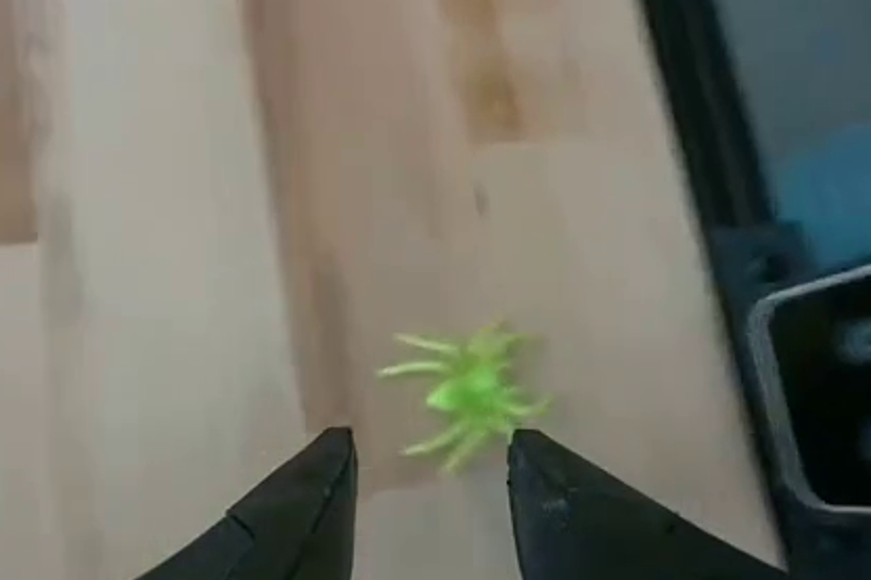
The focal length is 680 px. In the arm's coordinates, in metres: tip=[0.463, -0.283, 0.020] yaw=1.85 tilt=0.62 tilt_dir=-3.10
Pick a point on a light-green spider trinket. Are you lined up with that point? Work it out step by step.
Light-green spider trinket: at (467, 392)
Spot straight below the gripper: (408, 475)
Error right in the picture ≈ 0.012 m
Error up in the picture ≈ 0.015 m
Picture right, in the arm's axes = (cos(yaw), sin(yaw)) = (cos(1.85), sin(1.85)) = (-0.276, 0.961)
Picture up, in the arm's axes = (-sin(yaw), cos(yaw)) = (-0.961, -0.276)
Move = error right × picture right + error up × picture up = 0.012 × (-0.276, 0.961) + 0.015 × (-0.961, -0.276) = (-0.018, 0.007) m
Goal = tip + move = (0.463, -0.283) + (-0.018, 0.007) = (0.445, -0.276) m
Length of the move = √((-0.018)² + 0.007²) = 0.019 m
Lined up (within 0.02 m)? 0.019 < 0.02, so yes
